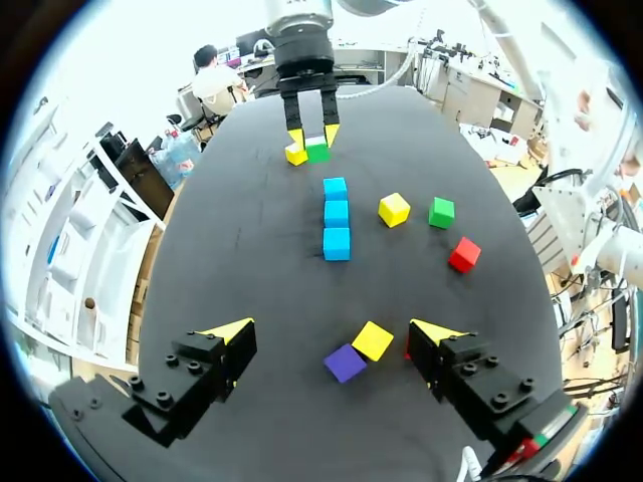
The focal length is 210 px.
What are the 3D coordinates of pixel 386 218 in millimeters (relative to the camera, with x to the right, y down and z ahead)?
(75, -37, 280)

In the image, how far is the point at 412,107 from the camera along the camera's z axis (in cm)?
48.8

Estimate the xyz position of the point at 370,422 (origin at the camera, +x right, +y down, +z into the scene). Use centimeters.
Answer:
(4.2, 18.8, 16.4)

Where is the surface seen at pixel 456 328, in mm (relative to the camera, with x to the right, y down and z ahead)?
(150, 99, 207)

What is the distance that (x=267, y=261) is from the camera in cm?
27.2

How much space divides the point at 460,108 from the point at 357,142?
72.58 inches

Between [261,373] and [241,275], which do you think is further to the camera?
[241,275]

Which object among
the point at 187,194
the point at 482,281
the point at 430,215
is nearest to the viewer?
the point at 482,281

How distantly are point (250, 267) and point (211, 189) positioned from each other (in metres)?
0.214

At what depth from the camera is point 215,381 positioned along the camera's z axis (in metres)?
0.062

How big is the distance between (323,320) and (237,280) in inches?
4.94

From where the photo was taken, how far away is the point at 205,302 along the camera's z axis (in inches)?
9.65

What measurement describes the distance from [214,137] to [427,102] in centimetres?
66.6

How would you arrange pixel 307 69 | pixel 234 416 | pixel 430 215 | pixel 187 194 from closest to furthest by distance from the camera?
pixel 234 416 → pixel 307 69 → pixel 430 215 → pixel 187 194

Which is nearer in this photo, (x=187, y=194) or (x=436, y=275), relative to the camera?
(x=436, y=275)

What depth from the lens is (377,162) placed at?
0.361 meters

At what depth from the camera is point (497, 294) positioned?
8.65 inches

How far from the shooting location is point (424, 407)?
0.542ft

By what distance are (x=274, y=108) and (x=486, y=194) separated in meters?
0.609

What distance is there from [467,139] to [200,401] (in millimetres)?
2112

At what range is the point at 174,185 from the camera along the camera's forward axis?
154.8cm

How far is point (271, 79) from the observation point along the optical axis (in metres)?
1.904

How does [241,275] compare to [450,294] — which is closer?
[450,294]
